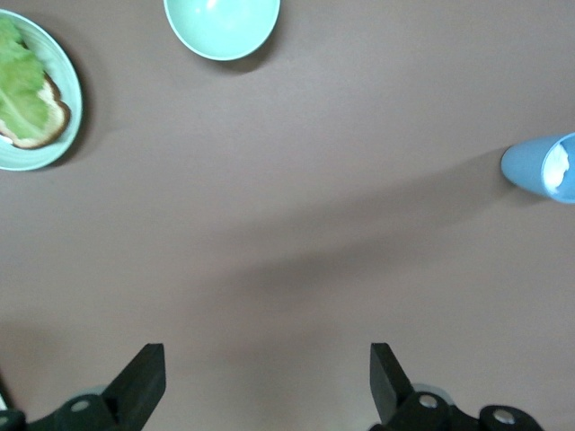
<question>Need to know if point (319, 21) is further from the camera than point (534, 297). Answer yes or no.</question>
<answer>No</answer>
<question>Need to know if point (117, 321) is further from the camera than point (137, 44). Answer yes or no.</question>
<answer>Yes</answer>
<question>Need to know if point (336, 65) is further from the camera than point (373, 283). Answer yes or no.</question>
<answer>No</answer>
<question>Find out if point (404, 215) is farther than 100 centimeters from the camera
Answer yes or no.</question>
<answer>No</answer>
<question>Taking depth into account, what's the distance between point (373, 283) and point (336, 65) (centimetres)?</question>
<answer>In the real scene, point (373, 283) and point (336, 65) are separated by 31.4 centimeters, point to point.</answer>
